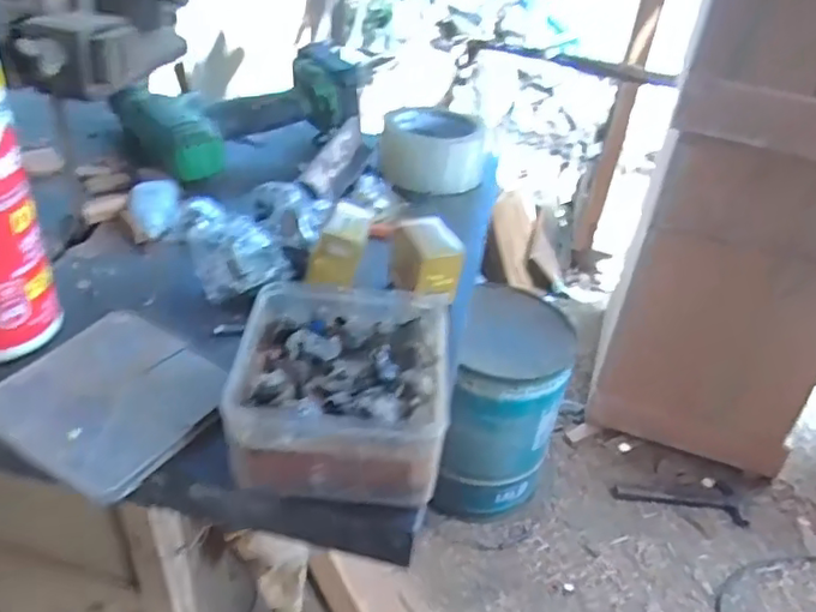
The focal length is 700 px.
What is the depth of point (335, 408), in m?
0.355
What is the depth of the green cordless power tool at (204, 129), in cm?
65.9
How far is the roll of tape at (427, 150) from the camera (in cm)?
66.6
